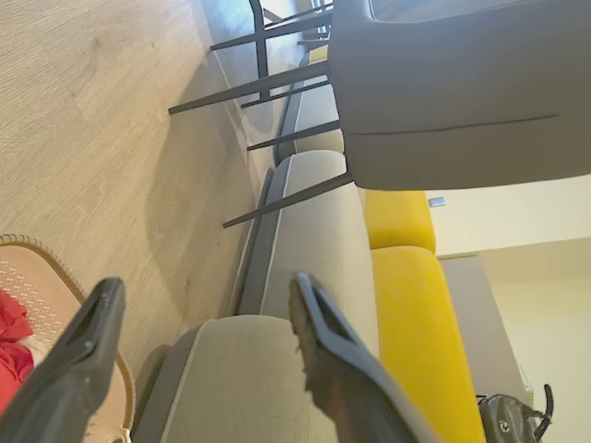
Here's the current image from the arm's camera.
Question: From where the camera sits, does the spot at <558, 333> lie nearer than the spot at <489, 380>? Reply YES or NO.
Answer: NO.

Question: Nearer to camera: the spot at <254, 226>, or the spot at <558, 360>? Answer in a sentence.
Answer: Comparing the spot at <254, 226> with the spot at <558, 360>, the nearer to the camera is the spot at <254, 226>.

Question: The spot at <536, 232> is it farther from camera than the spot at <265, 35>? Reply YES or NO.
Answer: YES.

